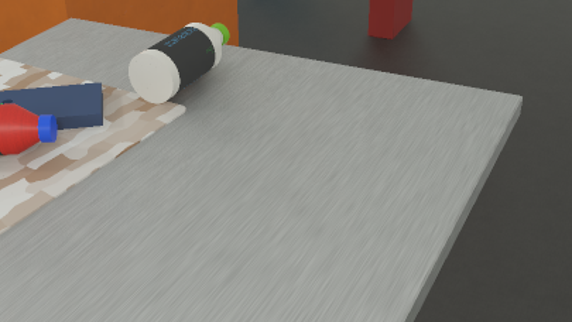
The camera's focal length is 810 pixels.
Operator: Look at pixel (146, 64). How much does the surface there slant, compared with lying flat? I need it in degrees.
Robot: 90°.
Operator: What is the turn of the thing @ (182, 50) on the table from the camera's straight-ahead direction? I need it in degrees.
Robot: 27°.
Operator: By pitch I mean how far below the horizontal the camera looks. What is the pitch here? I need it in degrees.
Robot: 30°.
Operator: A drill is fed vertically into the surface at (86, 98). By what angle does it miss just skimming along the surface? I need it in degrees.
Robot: 90°.
